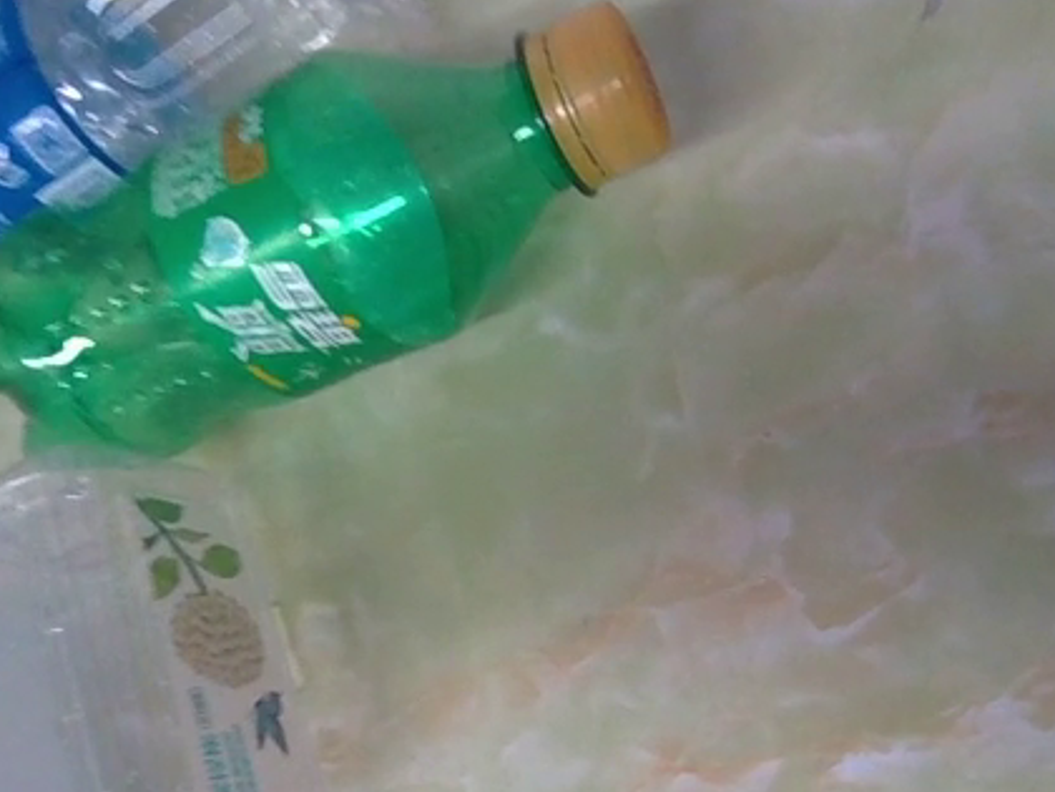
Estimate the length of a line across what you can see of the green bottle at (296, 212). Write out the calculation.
Actual span: about 5.2 cm
Opposite edges: (240, 112), (379, 359)
Span in the image = sqrt((379 - 240)^2 + (359 - 112)^2) = 283 px
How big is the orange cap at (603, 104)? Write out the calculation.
Actual span: about 2.9 cm
Opposite edges: (563, 20), (633, 167)
Span in the image = sqrt((633 - 563)^2 + (167 - 20)^2) = 163 px
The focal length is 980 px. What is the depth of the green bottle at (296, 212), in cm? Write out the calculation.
Distance = focal length * actual span / span in the image = 980 * 5.2 / 283 = 18.0 cm
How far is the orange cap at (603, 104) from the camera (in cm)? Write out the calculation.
Distance = focal length * actual span / span in the image = 980 * 2.9 / 163 = 17.4 cm
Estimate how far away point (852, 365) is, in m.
0.19
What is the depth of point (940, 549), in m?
0.17
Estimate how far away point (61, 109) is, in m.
0.21
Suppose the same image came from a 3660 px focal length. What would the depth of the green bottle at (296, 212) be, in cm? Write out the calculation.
Distance = focal length * actual span / span in the image = 3660 * 5.2 / 283 = 67.3 cm
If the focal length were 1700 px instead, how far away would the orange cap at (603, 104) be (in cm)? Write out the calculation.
Distance = focal length * actual span / span in the image = 1700 * 2.9 / 163 = 30.2 cm
